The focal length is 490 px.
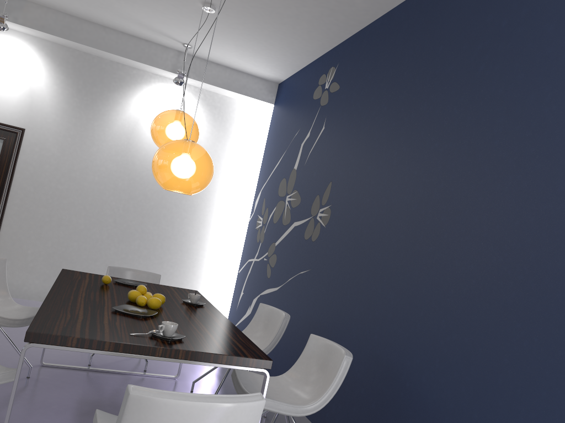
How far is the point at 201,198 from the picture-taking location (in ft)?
22.3

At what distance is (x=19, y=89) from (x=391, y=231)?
16.4 ft

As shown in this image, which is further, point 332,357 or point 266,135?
point 266,135

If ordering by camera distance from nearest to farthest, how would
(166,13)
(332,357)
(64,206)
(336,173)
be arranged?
(332,357), (336,173), (166,13), (64,206)

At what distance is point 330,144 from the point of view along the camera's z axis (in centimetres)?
474

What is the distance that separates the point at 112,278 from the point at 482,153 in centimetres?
293

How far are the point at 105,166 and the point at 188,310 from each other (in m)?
3.70

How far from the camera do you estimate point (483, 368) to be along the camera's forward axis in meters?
2.43

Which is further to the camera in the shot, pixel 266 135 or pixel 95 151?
pixel 266 135

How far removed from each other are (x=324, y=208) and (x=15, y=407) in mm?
2842

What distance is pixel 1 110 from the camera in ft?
19.4

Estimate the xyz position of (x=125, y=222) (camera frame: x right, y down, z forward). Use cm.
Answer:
(-207, 15, 645)

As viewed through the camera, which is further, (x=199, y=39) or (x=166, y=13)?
(x=199, y=39)

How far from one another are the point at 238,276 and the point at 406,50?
3.86m

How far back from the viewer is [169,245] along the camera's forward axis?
21.8ft

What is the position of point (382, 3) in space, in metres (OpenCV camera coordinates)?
(0.84, -1.75, 4.11)

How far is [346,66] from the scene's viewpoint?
4802 mm

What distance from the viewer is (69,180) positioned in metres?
6.20

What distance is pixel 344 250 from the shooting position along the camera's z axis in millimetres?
4021

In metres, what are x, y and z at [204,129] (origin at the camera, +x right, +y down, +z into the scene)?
(-1.08, -1.14, 6.79)

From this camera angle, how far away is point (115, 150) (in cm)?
639

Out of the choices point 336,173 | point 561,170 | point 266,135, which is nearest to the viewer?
point 561,170

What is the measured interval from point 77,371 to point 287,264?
7.17 feet
